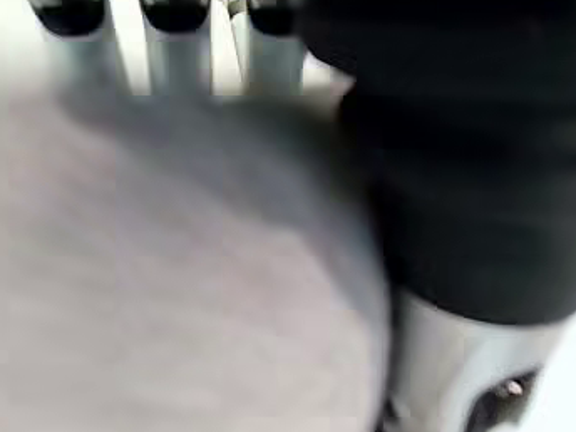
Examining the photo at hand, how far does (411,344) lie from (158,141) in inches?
2.29

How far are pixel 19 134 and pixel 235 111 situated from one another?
0.125ft

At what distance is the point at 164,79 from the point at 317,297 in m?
0.069

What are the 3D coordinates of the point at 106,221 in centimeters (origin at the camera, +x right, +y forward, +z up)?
(-3.1, 8.3, -0.1)

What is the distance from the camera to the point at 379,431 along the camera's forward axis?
0.108m

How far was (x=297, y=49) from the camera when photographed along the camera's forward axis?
0.118 metres

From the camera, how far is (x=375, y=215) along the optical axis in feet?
0.308

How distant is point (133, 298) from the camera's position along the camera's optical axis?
0.266 ft

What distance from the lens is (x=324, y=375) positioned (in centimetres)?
8.7

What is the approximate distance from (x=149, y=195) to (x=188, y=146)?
0.011 metres

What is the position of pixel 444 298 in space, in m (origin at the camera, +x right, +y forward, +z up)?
(0.025, 0.085, -0.014)

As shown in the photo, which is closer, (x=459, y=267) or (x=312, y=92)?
(x=459, y=267)

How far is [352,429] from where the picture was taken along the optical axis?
8.9 centimetres

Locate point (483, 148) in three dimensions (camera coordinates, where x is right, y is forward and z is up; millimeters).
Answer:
(24, 66, 8)

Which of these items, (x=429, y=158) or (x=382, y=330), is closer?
(x=429, y=158)

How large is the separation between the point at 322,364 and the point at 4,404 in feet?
0.172

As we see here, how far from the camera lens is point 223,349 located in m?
0.082

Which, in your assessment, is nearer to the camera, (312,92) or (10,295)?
(10,295)

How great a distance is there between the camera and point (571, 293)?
79 millimetres

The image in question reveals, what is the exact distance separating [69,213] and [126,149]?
15 mm

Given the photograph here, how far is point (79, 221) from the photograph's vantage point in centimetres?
8.3
